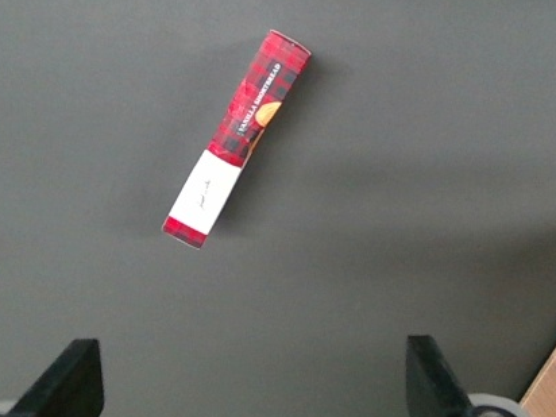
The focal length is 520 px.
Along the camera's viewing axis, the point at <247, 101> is 46.6 cm out.
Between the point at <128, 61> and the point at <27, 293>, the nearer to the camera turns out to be the point at <128, 61>.
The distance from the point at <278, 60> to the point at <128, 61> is 17.2 cm.
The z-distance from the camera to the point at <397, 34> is 51.9 cm.
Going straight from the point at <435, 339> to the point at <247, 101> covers 37.9 cm.
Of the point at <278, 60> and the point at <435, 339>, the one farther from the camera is the point at <435, 339>.
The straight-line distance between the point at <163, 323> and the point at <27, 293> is 15.9 cm.
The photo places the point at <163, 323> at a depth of 61.8 cm.
